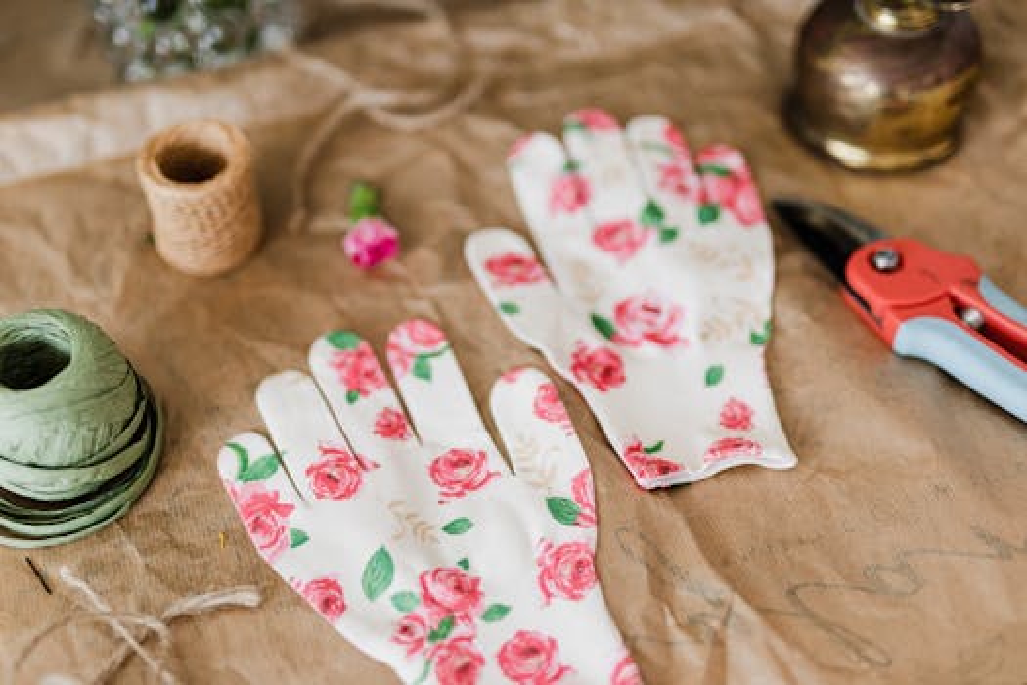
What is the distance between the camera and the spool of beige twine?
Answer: 31.6 inches
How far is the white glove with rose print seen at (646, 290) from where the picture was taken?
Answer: 33.4 inches
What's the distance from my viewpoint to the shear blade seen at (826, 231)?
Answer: 33.8 inches
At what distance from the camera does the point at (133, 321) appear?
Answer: 32.9 inches
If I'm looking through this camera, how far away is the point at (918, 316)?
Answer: 31.6 inches
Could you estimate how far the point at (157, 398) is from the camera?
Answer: 31.7 inches
